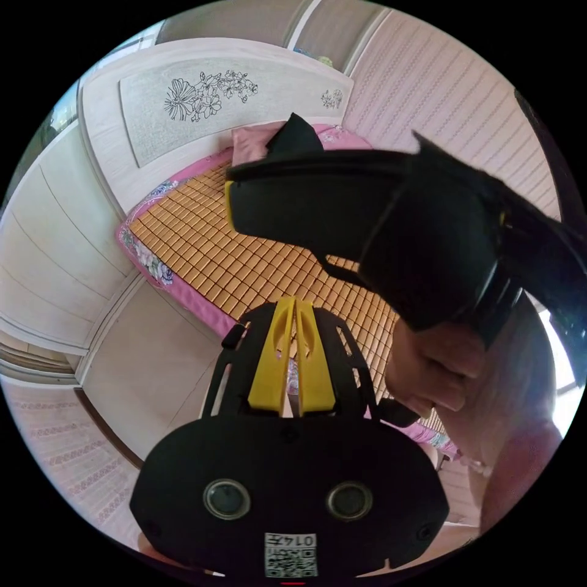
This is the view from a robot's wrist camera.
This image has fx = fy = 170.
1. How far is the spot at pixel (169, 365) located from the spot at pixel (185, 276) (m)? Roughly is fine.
~0.85 m
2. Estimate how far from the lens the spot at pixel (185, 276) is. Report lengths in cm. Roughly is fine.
~47 cm
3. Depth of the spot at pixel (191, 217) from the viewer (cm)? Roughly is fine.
~53 cm
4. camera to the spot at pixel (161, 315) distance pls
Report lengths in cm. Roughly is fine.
~99 cm
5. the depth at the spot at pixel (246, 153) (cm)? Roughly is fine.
~56 cm
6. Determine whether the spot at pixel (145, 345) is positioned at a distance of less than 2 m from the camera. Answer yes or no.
yes
